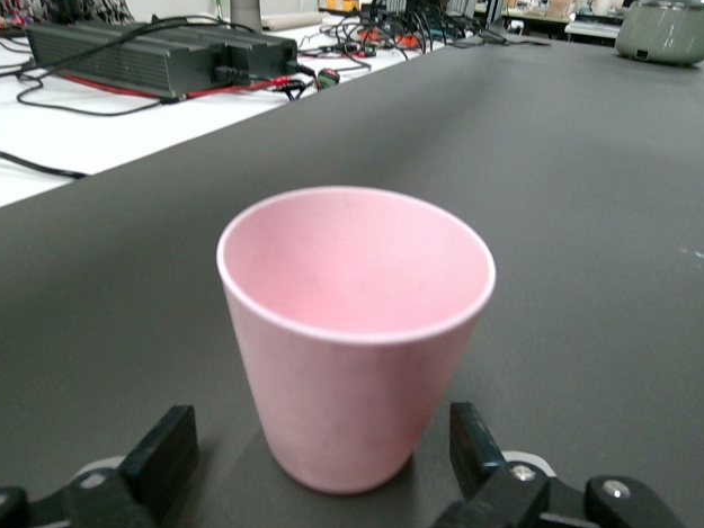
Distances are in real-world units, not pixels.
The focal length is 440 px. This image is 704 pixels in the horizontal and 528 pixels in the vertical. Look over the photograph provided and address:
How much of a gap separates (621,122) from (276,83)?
19.04 inches

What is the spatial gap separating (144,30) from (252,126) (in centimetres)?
24.3

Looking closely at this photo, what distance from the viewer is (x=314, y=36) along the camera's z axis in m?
1.172

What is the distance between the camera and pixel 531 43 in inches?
55.60

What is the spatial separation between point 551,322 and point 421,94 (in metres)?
0.521

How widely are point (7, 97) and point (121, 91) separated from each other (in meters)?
0.120

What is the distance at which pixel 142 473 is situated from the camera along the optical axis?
0.114 metres

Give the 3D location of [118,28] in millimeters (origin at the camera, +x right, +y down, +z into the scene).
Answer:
(-325, -328, 607)

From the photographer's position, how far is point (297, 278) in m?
0.154

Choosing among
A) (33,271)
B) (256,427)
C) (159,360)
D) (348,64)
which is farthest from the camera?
(348,64)

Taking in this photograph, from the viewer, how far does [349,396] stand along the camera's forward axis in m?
0.103

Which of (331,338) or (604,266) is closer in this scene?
(331,338)

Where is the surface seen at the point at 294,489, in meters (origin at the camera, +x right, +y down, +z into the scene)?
(-0.019, 0.076, 0.146)

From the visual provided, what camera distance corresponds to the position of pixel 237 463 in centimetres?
15.2

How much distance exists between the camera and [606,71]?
1018 millimetres

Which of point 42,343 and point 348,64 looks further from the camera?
point 348,64

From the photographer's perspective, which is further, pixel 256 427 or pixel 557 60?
pixel 557 60

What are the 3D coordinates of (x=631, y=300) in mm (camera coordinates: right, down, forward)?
(163, 21, 252)

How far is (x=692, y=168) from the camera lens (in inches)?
18.32

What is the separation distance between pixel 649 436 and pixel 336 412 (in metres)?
0.144

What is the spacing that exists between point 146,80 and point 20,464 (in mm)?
510

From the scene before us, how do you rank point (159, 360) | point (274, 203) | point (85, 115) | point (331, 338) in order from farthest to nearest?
point (85, 115), point (159, 360), point (274, 203), point (331, 338)

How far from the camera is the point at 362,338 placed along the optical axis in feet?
0.293
